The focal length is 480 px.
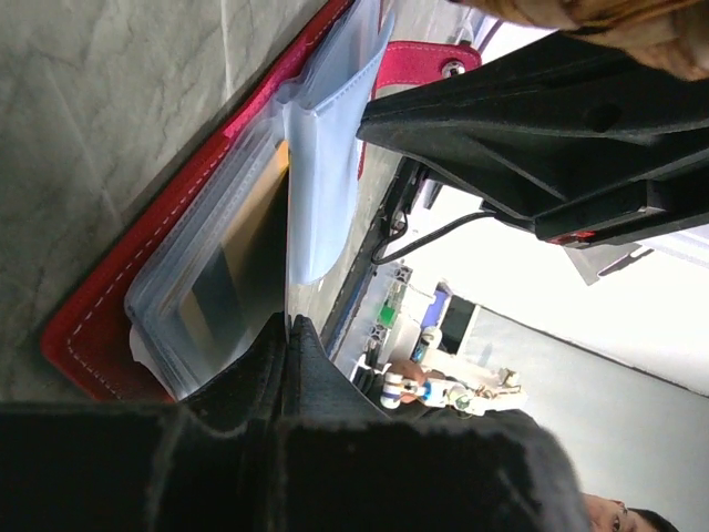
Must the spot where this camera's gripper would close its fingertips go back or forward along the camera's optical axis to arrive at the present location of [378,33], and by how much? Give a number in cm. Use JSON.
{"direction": "forward", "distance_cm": 2.5}

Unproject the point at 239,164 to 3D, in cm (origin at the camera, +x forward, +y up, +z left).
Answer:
(10.9, 2.3, 2.7)

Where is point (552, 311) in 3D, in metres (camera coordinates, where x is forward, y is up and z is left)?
(2.526, -0.235, -1.003)

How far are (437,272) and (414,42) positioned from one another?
2.460 m

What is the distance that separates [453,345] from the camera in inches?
109.57

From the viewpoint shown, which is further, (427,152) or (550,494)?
(427,152)

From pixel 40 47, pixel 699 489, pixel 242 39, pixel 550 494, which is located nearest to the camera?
pixel 550 494

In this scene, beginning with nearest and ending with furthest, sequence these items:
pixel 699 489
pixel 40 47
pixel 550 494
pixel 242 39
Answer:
1. pixel 550 494
2. pixel 40 47
3. pixel 242 39
4. pixel 699 489

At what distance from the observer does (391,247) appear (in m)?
0.550

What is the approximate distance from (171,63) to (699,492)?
3.280 m

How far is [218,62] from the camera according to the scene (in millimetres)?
99

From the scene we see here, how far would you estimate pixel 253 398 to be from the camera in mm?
81

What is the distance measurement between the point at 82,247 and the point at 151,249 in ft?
0.046

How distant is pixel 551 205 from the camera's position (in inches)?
7.44

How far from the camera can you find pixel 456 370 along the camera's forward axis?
1150 millimetres

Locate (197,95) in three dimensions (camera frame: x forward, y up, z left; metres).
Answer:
(0.096, 0.035, 0.032)

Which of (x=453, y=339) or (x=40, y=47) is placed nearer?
(x=40, y=47)

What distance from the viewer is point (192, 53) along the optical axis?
89mm

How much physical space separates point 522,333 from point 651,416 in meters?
0.771

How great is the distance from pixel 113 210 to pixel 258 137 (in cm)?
4.2

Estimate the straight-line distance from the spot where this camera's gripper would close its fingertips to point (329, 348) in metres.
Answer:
0.261

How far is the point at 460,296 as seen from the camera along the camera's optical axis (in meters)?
2.855

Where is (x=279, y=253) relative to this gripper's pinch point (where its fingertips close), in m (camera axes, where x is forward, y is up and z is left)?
(0.006, 0.023, 0.005)

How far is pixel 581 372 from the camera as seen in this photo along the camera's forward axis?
2.761 meters

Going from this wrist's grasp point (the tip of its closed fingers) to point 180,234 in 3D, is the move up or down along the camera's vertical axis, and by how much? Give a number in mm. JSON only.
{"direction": "up", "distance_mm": 25}

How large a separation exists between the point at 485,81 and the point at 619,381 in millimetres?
3020

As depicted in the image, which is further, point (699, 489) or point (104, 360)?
point (699, 489)
